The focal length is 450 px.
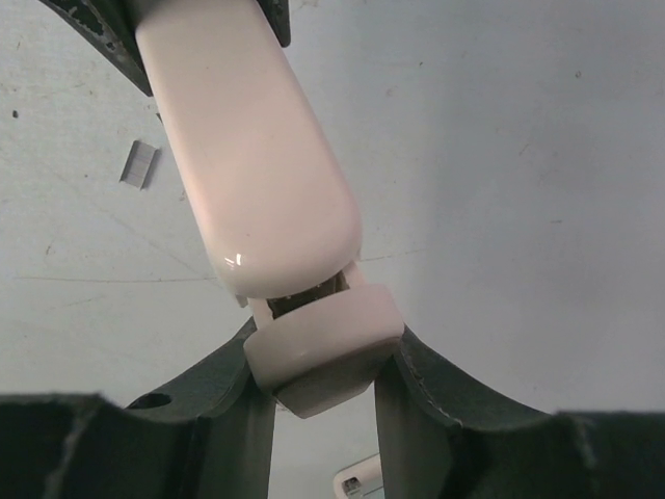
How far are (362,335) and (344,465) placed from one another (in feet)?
1.126

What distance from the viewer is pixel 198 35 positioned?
0.289ft

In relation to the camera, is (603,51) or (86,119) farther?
(603,51)

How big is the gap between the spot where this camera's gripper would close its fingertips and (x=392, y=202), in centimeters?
17.1

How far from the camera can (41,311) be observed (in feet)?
0.924

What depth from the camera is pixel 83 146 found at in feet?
0.836

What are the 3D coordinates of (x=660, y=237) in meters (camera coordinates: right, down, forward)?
(0.273, -0.010, 0.370)

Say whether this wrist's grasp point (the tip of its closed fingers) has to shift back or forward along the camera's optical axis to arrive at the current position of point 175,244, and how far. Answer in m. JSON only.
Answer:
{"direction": "forward", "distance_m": 0.136}

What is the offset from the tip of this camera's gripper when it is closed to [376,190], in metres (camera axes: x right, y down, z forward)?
(0.032, -0.056, 0.153)

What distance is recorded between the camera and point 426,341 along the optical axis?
354mm

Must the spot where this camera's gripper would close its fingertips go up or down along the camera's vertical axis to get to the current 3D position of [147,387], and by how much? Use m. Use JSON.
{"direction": "down", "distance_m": 0.081}

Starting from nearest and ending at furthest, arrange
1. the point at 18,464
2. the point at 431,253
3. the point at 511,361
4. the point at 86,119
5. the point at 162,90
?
the point at 18,464 → the point at 162,90 → the point at 86,119 → the point at 431,253 → the point at 511,361

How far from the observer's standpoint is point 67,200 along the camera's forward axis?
0.862ft

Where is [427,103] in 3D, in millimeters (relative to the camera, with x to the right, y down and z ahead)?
(61, -94, 290)

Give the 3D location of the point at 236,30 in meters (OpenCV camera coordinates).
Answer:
(-0.019, -0.044, 0.089)

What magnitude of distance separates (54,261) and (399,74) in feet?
0.797

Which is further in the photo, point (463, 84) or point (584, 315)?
point (584, 315)

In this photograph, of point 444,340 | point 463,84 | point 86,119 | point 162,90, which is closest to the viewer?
point 162,90

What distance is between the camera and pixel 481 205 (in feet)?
1.062

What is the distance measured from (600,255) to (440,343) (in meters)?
0.150

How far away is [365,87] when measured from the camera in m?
0.278

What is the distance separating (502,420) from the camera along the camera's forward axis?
0.124ft

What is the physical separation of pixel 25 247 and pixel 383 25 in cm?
25.4

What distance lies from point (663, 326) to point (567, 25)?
0.944 feet

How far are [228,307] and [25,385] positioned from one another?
0.144 meters

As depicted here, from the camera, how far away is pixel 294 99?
0.274 feet
